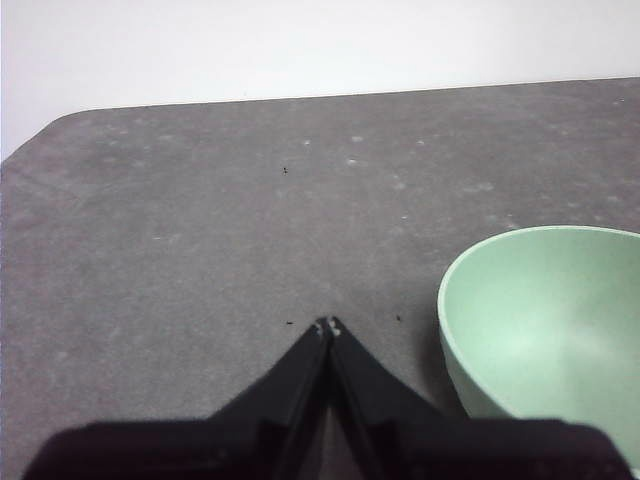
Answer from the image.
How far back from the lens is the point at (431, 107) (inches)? 27 inches
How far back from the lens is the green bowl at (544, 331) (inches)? 10 inches
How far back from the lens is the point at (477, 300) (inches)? 10 inches
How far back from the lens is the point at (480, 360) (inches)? 10 inches
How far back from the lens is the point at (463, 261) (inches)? 9 inches
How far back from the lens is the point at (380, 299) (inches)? 13 inches
